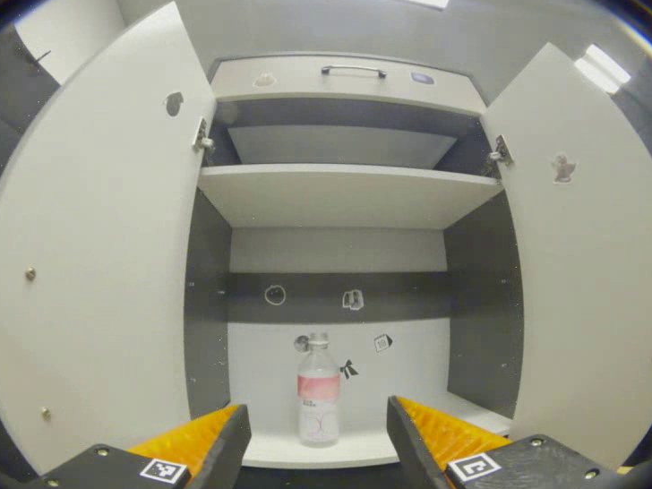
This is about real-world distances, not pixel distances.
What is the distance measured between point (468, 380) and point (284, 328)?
1.357 feet

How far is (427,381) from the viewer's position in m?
0.558

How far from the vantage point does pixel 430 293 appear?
24.18 inches

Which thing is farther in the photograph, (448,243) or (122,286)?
(448,243)

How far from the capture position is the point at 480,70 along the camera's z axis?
112.7 centimetres

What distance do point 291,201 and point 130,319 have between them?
0.353 metres

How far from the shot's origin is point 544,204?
31.8 centimetres

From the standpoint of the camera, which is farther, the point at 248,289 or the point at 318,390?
the point at 248,289

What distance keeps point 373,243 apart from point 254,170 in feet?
1.100

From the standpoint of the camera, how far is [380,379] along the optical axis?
21.78 inches

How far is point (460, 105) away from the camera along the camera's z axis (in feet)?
1.466

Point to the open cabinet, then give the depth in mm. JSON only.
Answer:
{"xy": [336, 193], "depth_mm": 480}

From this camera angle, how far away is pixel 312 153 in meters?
0.634

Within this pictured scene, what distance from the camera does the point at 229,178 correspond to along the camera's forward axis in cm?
41.1

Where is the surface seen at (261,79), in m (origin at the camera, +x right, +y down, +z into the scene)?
(-0.113, -0.346, 0.435)

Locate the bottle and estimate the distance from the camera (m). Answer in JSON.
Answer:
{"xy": [318, 390], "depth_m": 0.388}

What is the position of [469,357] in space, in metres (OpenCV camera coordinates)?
(0.301, 0.259, 0.495)

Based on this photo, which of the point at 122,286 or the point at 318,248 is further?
the point at 318,248

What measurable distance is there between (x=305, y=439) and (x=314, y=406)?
0.081 m
